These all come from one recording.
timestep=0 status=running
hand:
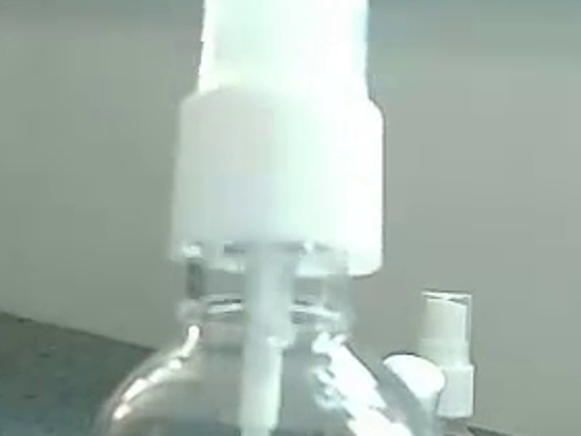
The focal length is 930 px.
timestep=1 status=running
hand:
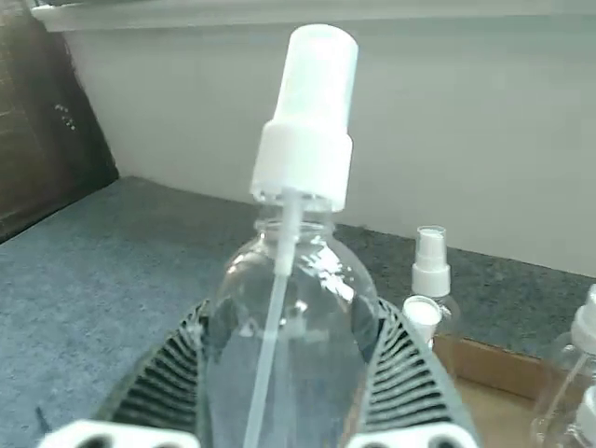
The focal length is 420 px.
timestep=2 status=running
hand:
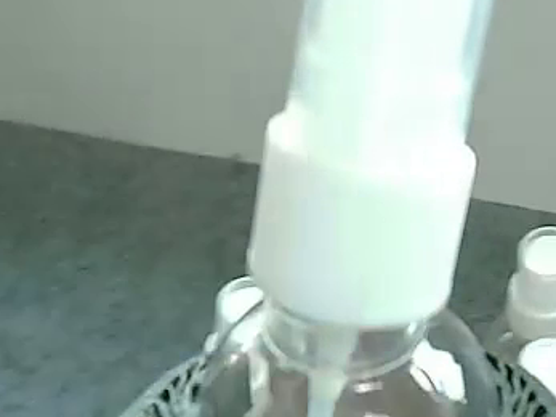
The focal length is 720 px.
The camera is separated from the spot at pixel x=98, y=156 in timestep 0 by 24 in.
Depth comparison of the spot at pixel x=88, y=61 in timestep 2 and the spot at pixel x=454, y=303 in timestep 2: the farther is the spot at pixel x=88, y=61 in timestep 2.
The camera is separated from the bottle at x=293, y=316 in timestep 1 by 4 in.
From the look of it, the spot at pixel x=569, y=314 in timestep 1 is 15 in from the camera.
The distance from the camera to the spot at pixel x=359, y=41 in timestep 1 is 16 in.
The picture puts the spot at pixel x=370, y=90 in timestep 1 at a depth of 16 in.
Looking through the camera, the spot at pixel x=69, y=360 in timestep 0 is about 23 in away.
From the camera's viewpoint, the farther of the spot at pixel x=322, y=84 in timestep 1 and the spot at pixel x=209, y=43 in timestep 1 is the spot at pixel x=209, y=43 in timestep 1.
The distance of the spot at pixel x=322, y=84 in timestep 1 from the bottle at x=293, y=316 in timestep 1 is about 3 in.
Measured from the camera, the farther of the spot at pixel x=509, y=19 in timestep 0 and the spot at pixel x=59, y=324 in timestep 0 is the spot at pixel x=59, y=324 in timestep 0.
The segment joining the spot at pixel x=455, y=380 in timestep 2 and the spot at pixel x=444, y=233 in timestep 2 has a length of 1 in.
